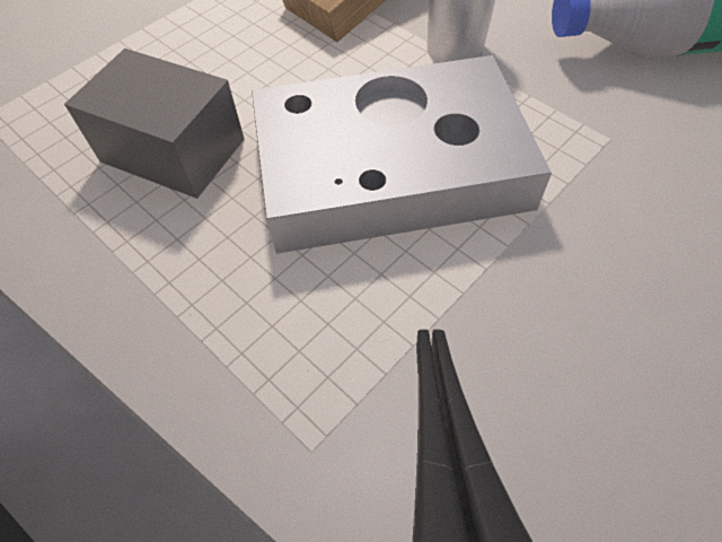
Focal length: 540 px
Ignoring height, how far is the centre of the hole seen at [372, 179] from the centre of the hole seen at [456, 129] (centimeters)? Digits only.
6.0
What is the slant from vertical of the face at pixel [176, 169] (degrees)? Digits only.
0
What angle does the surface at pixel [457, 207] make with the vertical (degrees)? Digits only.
0
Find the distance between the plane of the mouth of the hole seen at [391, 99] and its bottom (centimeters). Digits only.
1.1
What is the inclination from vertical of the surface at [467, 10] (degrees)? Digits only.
2
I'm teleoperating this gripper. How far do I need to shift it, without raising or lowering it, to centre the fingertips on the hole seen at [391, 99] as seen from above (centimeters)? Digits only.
19.3
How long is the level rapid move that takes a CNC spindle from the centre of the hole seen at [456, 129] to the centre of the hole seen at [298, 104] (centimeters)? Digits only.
9.4
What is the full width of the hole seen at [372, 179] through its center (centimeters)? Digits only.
1.5
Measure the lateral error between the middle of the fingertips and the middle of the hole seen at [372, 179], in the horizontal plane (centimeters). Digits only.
13.2
